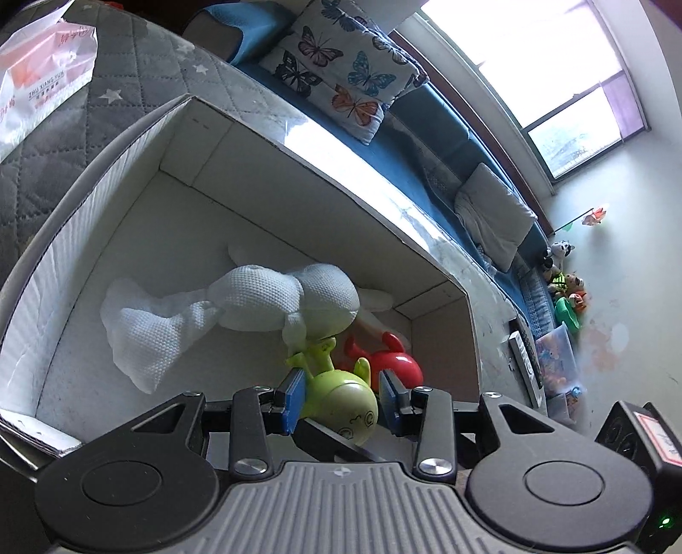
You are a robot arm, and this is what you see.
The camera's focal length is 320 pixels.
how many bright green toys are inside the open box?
there is one bright green toy in the box.
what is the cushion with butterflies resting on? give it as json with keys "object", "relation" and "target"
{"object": "butterfly cushion", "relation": "on", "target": "blue sofa"}
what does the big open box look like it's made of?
cardboard, it seems
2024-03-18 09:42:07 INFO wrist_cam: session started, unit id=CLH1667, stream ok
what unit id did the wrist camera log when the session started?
the logged unit id is CLH1667.
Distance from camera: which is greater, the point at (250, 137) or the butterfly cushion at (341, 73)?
butterfly cushion at (341, 73)
